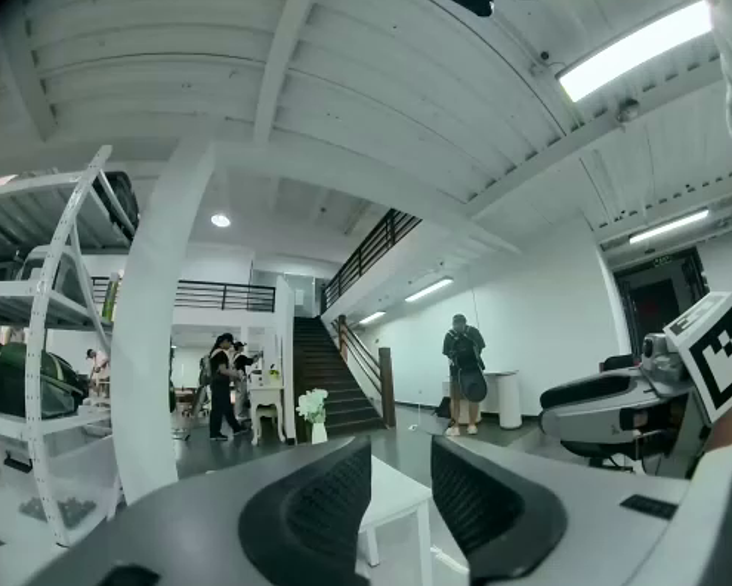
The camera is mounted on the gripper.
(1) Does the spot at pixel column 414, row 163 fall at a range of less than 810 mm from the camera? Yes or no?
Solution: No
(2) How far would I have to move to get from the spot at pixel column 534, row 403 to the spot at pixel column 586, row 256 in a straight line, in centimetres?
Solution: 192.9
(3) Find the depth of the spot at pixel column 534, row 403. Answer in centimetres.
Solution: 207.4
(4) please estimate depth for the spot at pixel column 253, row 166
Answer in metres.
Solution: 1.507
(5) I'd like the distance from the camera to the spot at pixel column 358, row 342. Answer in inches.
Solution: 168.9
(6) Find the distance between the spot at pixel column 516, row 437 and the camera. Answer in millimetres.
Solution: 1757
